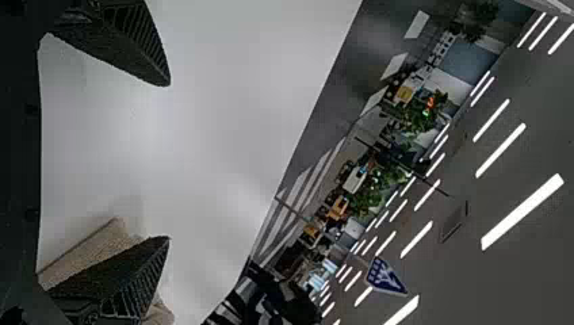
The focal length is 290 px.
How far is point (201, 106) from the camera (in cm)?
28.1
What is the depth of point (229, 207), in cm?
50.5
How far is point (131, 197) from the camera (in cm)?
27.1
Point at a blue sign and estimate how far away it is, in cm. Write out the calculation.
Location: (383, 280)
Endpoints: (371, 266), (400, 295)
Span in pixels = sqrt((400 - 371)^2 + (295 - 266)^2) = 41 px
Actual span: about 44.6 cm
Distance = focal length * actual span / span in pixels = 290 * 44.6 / 41 = 315.5 cm
